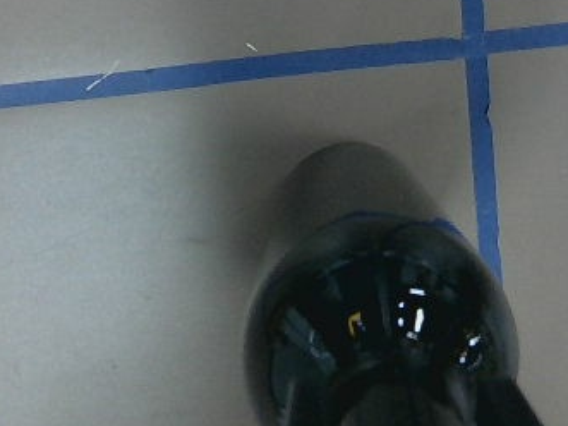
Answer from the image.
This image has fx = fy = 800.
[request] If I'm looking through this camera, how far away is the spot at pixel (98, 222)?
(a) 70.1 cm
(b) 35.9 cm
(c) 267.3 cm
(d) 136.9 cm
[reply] b
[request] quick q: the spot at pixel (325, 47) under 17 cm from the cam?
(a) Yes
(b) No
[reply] b
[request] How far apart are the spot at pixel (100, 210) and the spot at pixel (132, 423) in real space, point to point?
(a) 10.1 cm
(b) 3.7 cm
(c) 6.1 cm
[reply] a
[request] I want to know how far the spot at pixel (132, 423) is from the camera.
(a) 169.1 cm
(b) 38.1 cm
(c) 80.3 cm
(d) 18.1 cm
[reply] b
